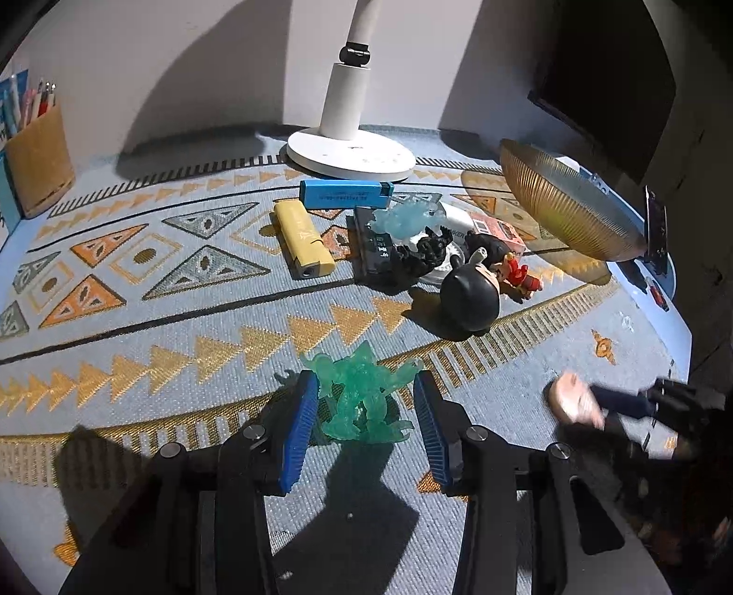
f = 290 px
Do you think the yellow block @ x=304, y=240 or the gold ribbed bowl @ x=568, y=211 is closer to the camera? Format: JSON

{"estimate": "yellow block"}

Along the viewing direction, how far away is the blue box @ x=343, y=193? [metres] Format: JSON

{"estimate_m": 0.224}

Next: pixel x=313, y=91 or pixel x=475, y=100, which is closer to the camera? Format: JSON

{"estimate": "pixel x=313, y=91"}

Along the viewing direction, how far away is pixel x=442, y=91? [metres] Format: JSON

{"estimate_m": 0.378}

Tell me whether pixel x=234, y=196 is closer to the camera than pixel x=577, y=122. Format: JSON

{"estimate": true}

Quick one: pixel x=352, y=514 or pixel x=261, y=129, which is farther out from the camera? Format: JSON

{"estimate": "pixel x=261, y=129"}

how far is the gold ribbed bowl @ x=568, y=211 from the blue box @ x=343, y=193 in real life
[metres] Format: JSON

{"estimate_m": 0.232}

